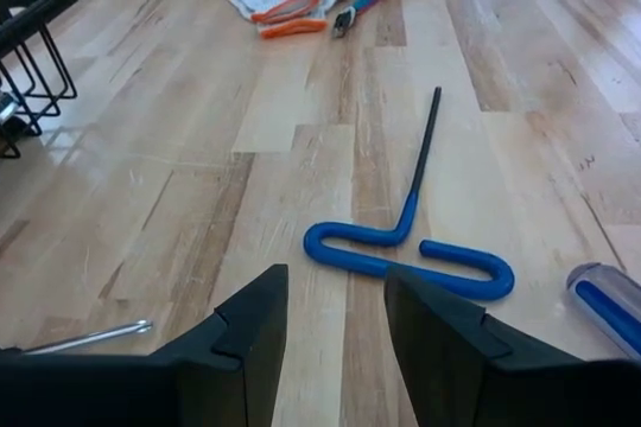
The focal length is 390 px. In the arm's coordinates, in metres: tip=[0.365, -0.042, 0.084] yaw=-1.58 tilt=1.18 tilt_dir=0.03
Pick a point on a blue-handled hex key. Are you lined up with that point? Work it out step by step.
Blue-handled hex key: at (402, 230)
Where the gripper would land if it went straight down: (343, 395)
Gap right in the picture: about 0.037 m
Gap up in the picture: about 0.079 m
Picture right, in the arm's axes = (cos(yaw), sin(yaw)) = (cos(-1.58), sin(-1.58)) = (-0.009, -1.000)
Picture up, in the arm's axes = (-sin(yaw), cos(yaw)) = (1.000, -0.009)
Move = gap right * picture right + gap up * picture up = 0.037 * (-0.009, -1.000) + 0.079 * (1.000, -0.009) = (0.079, -0.038) m
New position = tip + move = (0.365, -0.042) + (0.079, -0.038) = (0.444, -0.080) m
Length of the move = sqrt(0.079^2 + (-0.038)^2) = 0.088 m
Lined up (within 0.02 m)? 0.088 >= 0.02, so no
